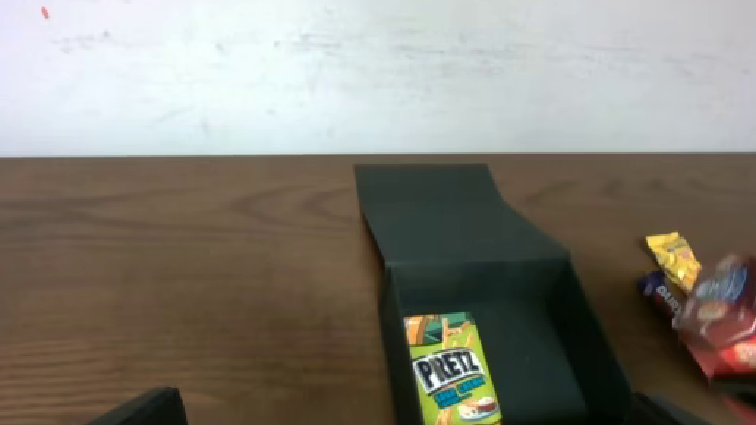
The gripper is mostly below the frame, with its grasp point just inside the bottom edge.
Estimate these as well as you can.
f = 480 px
Check whether the box at (473, 261) sits less than 50 cm away from the jaw tips.
yes
Operator check: the lime-green Pretz packet at (450, 367) left or right of TCP? Tell me briefly.
Right, judging by the image.
How far ahead of your fingertips is the lime-green Pretz packet at (450, 367), counting only the way the gripper faces in cm? No need to be exact. Tell me briefly.
About 29 cm.
